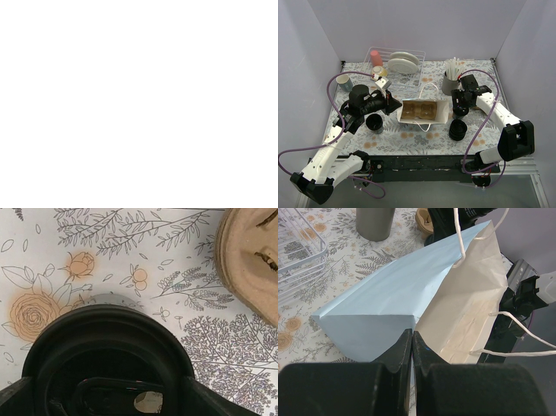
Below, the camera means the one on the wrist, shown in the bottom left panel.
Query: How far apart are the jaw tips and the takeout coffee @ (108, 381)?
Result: 4 mm
